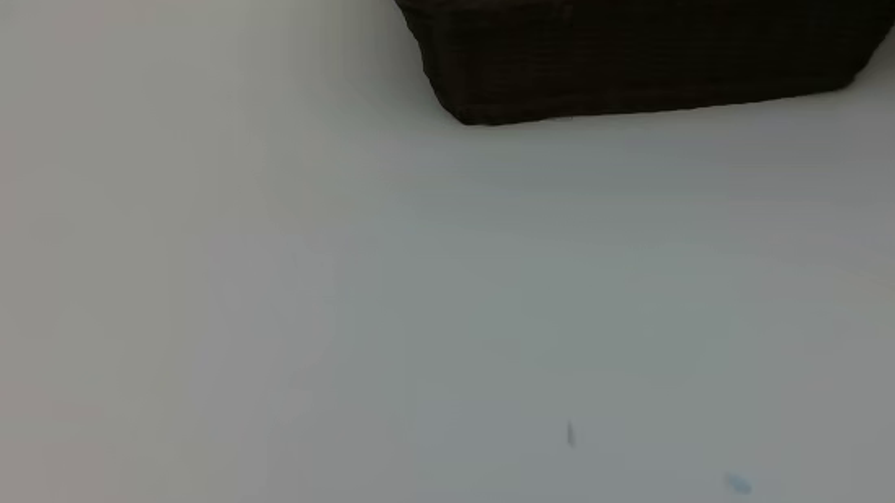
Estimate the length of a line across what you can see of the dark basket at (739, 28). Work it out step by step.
Real span ≈ 24.5 cm
Opposite edges: (407, 22), (892, 22)
Apparent span = 892 - 407 = 485 px
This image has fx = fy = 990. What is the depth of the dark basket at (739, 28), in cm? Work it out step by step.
Distance from the camera = focal length * real span / apparent span = 990 * 24.5 / 485 = 50.0 cm
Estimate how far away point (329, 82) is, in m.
0.55
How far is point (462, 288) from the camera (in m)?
0.46
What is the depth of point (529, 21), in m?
0.47
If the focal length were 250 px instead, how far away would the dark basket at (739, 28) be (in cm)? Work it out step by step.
Distance from the camera = focal length * real span / apparent span = 250 * 24.5 / 485 = 12.6 cm
